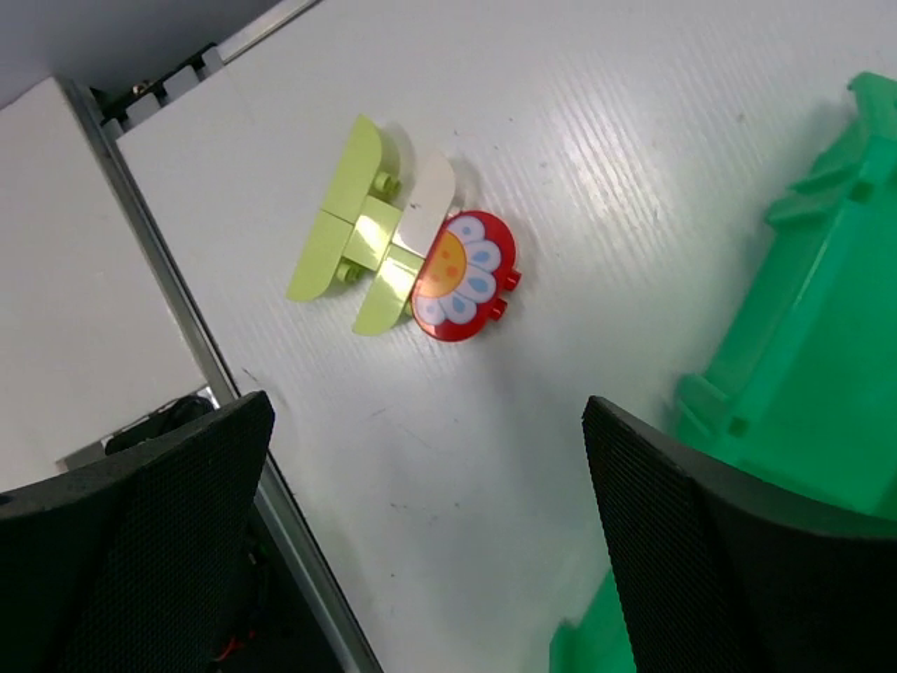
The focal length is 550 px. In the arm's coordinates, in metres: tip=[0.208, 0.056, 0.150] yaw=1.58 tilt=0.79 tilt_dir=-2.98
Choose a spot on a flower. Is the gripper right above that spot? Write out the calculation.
Flower: pixel (456, 281)
Spot straight below the gripper: (480, 346)
Offset right in the image ≈ -0.008 m
Offset up in the image ≈ 0.034 m
Image right, in the arm's axes = (cos(yaw), sin(yaw)) = (cos(1.58), sin(1.58)) = (-0.009, 1.000)
Image up, in the arm's axes = (-sin(yaw), cos(yaw)) = (-1.000, -0.009)
Move = offset right * image right + offset up * image up = -0.008 * (-0.009, 1.000) + 0.034 * (-1.000, -0.009) = (-0.034, -0.008) m
Goal = tip + move = (0.208, 0.056) + (-0.034, -0.008) = (0.174, 0.048) m
Distance to move = sqrt((-0.034)^2 + (-0.008)^2) = 0.035 m
Lined up (within 0.02 m)? 0.035 >= 0.02, so no
